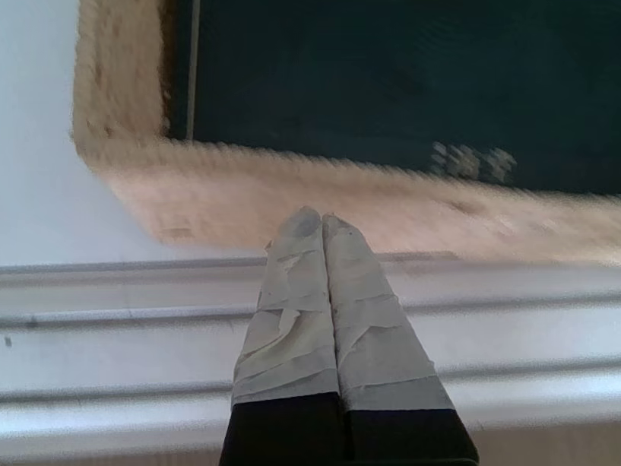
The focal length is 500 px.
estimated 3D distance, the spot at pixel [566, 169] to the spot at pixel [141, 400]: 26.9 cm
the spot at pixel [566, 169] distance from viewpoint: 30.0 cm
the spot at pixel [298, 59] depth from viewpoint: 27.3 cm
